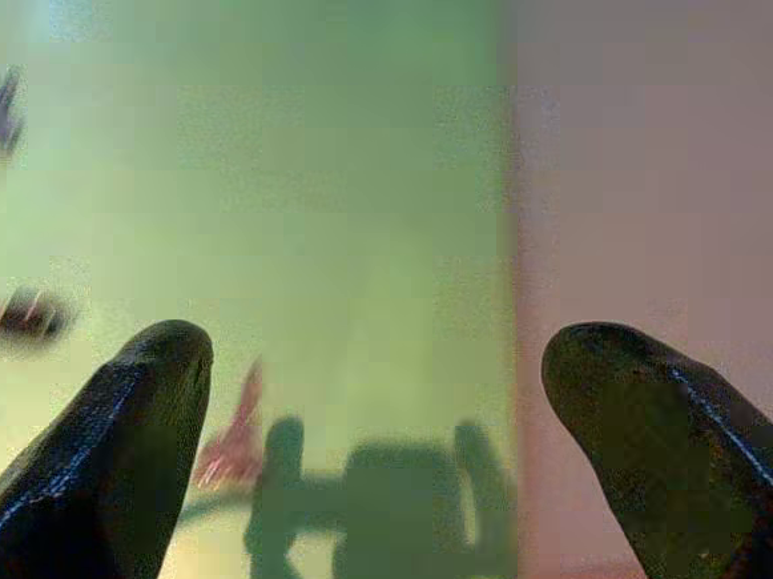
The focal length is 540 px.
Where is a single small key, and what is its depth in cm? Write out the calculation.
Location: (234, 446)
Edges: (223, 486), (259, 359)
Apparent span = √((259 − 223)² + (486 − 359)²) = 132 px
Physical span ≈ 5.6 cm
Distance = focal length × physical span / apparent span = 540 × 5.6 / 132 = 22.9 cm
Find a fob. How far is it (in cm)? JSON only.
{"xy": [21, 316], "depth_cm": 22.3}
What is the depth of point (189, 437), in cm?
9.1
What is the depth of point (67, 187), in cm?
26.0
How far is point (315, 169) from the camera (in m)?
0.310
